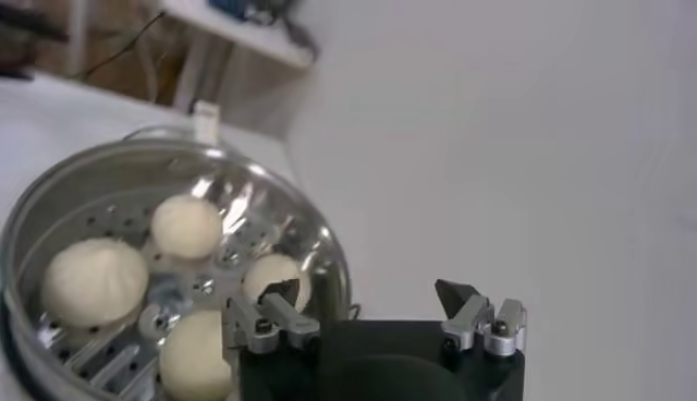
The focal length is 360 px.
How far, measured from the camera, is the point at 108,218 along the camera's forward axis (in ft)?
1.23

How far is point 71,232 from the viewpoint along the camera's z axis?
34.1 cm

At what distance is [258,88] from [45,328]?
104.5 centimetres

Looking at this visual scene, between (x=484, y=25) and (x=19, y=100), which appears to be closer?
(x=484, y=25)

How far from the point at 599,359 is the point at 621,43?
31.3 centimetres

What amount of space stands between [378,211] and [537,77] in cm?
32.0

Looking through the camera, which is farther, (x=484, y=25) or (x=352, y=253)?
(x=352, y=253)

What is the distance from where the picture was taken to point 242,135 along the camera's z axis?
86.2 centimetres

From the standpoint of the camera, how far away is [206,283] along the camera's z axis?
15.10 inches

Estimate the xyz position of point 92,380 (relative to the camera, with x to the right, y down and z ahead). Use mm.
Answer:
(-206, 141, 279)

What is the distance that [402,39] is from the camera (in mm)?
653

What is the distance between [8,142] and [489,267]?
0.72 metres

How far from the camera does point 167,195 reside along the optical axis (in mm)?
433

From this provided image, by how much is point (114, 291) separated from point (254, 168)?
212 millimetres

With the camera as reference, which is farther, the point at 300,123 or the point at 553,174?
the point at 300,123

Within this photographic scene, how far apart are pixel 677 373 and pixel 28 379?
0.49 meters

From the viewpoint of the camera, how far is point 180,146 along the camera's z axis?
41.2 centimetres

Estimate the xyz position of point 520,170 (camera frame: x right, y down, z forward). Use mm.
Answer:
(202, -38, 428)

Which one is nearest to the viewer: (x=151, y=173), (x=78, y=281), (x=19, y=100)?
(x=78, y=281)

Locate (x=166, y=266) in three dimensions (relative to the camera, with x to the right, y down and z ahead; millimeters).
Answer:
(-196, 68, 373)

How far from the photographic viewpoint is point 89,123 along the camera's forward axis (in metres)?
0.65

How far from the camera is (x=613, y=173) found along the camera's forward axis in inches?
13.67

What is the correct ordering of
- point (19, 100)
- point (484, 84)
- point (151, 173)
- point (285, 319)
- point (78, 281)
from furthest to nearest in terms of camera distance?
point (19, 100), point (484, 84), point (151, 173), point (78, 281), point (285, 319)
